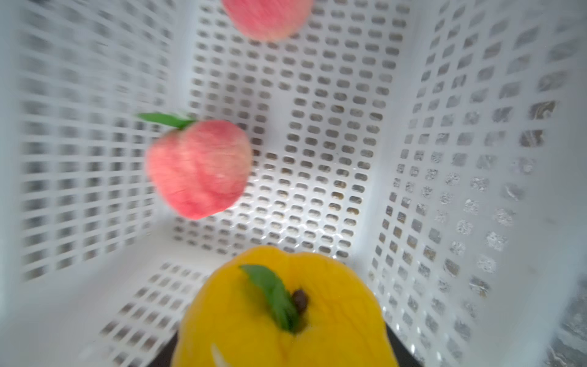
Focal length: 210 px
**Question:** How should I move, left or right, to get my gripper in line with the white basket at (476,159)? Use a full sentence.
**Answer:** With the gripper as reference, the white basket at (476,159) sits to the right.

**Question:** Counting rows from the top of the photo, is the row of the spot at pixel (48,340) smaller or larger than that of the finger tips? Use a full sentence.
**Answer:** The row number is larger for the spot at pixel (48,340).

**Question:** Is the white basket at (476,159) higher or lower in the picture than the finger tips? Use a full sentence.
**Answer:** In the picture, the white basket at (476,159) appears higher than the finger tips.

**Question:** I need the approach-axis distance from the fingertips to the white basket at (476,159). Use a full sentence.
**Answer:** The fingertips would come level with the white basket at (476,159) after a forward move of 3.8 centimetres.

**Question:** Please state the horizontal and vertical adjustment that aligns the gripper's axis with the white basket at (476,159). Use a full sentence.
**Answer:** In the end effector's frame, pointing the fingers straight at the white basket at (476,159) calls for a shift of 9.9 centimetres to the right and 4.9 centimetres up.

